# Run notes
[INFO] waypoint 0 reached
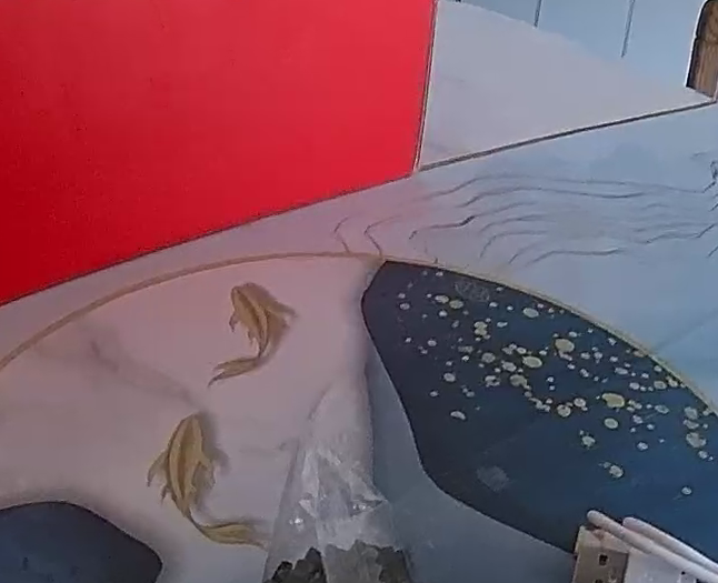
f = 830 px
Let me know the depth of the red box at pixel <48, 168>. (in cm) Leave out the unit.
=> 25.1
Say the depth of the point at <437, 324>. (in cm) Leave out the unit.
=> 27.3
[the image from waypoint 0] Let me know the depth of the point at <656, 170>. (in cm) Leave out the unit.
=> 41.0
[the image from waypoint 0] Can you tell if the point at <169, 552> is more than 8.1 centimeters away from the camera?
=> yes
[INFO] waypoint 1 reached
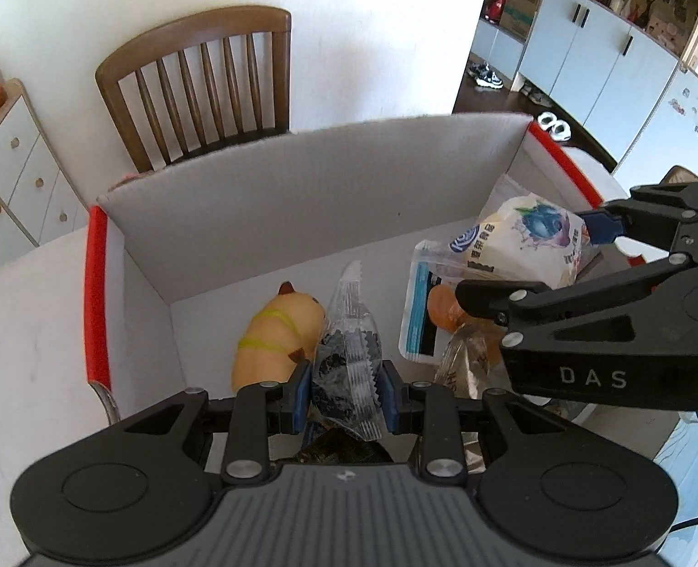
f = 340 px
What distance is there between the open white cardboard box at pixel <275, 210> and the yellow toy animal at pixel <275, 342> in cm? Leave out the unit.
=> 7.6
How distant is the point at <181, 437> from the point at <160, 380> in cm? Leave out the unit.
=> 10.7
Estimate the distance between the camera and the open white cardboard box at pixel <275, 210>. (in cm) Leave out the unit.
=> 19.1
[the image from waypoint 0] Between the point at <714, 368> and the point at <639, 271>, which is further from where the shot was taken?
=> point at <639, 271>
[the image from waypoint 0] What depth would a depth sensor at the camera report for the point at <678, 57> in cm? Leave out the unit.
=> 210.7
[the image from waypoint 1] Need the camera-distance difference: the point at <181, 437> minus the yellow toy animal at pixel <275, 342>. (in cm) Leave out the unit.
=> -10.2
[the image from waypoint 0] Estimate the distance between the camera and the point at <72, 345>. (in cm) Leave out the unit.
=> 25.1
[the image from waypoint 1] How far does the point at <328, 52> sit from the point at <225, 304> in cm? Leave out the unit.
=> 83.9
